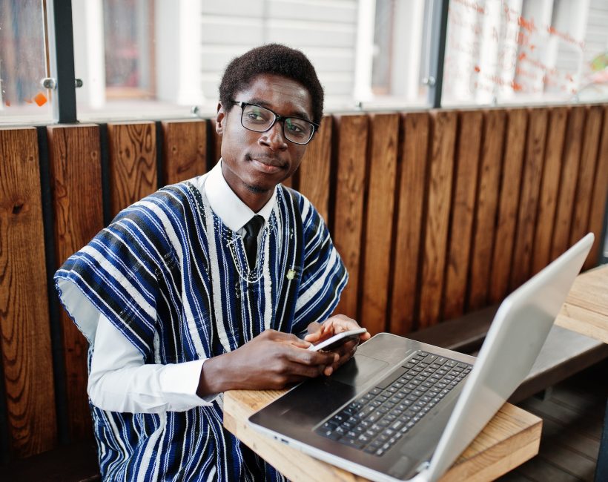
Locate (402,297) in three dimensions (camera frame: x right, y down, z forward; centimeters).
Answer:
(49, 28, 333)

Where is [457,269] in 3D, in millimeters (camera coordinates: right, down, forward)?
(826, 153, 3580)

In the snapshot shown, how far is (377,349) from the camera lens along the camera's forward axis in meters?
1.50

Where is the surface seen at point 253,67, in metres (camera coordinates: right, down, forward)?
(-0.12, -0.43, 1.64)

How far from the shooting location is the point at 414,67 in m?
3.35

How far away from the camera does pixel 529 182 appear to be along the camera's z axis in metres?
3.86

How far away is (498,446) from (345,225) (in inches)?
72.2

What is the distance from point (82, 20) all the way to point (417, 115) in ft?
5.17

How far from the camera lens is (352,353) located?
1.45 metres

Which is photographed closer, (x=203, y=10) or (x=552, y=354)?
(x=203, y=10)

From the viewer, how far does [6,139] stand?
1.88m

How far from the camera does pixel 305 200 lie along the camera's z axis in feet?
6.33

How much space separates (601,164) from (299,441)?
12.8 feet

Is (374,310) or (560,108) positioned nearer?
(374,310)

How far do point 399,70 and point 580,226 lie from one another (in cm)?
190

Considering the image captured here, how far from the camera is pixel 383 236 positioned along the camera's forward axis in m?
3.12

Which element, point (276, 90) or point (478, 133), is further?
point (478, 133)

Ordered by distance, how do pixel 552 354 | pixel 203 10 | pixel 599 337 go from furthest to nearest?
1. pixel 552 354
2. pixel 203 10
3. pixel 599 337

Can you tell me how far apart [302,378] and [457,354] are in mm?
368

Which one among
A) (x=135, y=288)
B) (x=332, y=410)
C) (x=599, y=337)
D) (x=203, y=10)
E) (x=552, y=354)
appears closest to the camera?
(x=332, y=410)

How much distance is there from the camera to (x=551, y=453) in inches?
114

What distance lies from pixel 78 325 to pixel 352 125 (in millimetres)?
1590

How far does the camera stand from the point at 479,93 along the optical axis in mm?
3648
